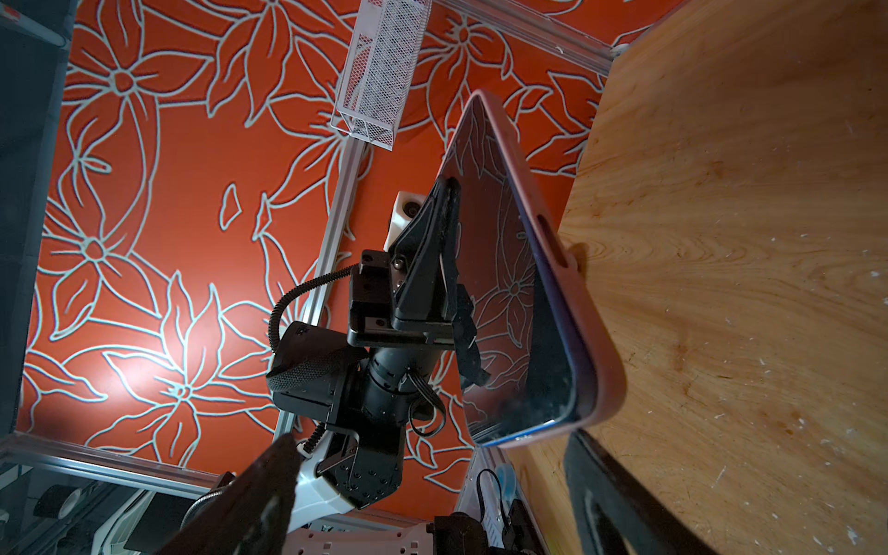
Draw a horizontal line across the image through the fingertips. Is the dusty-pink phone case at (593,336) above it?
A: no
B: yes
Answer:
B
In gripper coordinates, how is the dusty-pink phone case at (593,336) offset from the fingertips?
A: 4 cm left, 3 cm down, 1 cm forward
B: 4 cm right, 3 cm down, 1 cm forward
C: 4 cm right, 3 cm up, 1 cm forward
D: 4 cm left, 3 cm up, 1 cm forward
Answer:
C
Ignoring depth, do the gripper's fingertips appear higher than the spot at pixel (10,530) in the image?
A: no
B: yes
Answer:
B
